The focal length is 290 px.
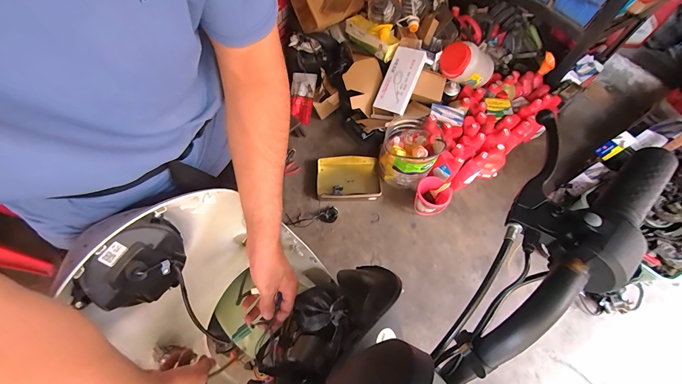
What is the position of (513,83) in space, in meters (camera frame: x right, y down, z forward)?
(0.915, -0.574, 1.536)

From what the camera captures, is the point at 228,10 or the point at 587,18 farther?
the point at 587,18

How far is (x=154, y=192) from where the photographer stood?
1.358 ft

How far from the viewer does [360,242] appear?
1337 mm

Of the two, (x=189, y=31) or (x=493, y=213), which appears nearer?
(x=189, y=31)

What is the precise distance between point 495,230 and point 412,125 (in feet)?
2.259

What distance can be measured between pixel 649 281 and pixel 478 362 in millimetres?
1594

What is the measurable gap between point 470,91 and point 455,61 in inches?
7.56

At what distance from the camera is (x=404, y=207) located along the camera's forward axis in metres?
1.438

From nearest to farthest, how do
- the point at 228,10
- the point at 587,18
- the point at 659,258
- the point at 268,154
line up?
the point at 228,10 < the point at 268,154 < the point at 659,258 < the point at 587,18

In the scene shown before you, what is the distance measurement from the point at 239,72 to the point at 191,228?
312 mm

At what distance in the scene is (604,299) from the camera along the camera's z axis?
48.78 inches

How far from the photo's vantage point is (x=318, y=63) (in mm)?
1563

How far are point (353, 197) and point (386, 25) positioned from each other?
84.9 centimetres

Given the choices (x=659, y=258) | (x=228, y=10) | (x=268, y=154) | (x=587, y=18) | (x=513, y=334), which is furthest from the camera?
(x=587, y=18)

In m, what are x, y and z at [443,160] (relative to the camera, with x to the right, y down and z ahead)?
(0.478, -0.150, 1.358)

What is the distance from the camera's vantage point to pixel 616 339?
122.9 centimetres

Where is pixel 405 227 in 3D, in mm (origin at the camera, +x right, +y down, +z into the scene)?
(308, 168, 1388)

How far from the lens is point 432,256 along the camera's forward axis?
1347mm

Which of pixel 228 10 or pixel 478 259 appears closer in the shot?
pixel 228 10

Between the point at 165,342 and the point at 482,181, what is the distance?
1502 mm

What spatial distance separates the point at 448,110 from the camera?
4.774ft

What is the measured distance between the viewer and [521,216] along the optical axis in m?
0.257
